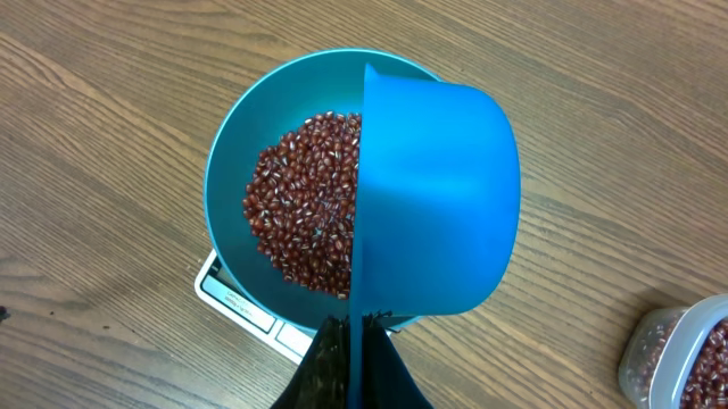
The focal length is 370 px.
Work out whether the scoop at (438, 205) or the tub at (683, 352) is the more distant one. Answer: tub
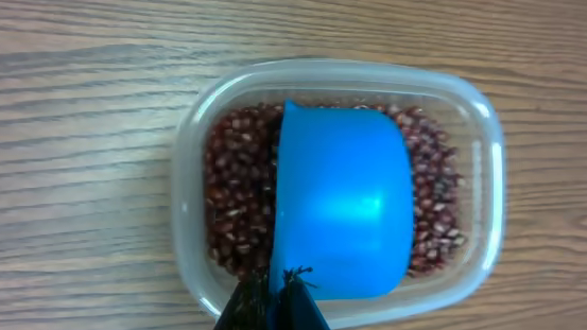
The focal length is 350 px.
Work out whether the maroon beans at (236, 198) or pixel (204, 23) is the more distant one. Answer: pixel (204, 23)
